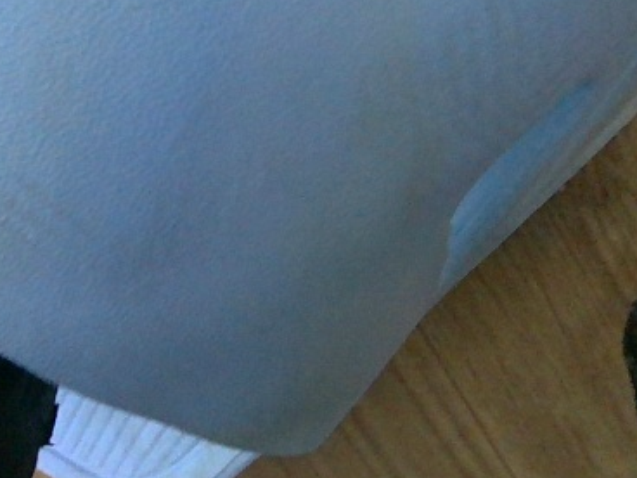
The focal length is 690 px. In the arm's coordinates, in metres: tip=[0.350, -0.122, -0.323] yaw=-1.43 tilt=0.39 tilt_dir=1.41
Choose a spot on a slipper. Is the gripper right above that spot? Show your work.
Slipper: at (243, 59)
Going straight down, the gripper lands at: (336, 316)
Gap right in the image: about -0.004 m
Gap up in the image: about 0.045 m
Image right, in the arm's axes = (cos(yaw), sin(yaw)) = (cos(-1.43), sin(-1.43)) = (0.140, -0.990)
Image up, in the arm's axes = (-sin(yaw), cos(yaw)) = (0.990, 0.140)
Move = gap right * image right + gap up * image up = -0.004 * (0.140, -0.990) + 0.045 * (0.990, 0.140) = (0.044, 0.010) m
Goal = tip + move = (0.350, -0.122) + (0.044, 0.010) = (0.394, -0.112) m
Distance to move = sqrt(0.044^2 + 0.010^2) = 0.045 m
Lined up (within 0.02 m)? 0.045 >= 0.02, so no
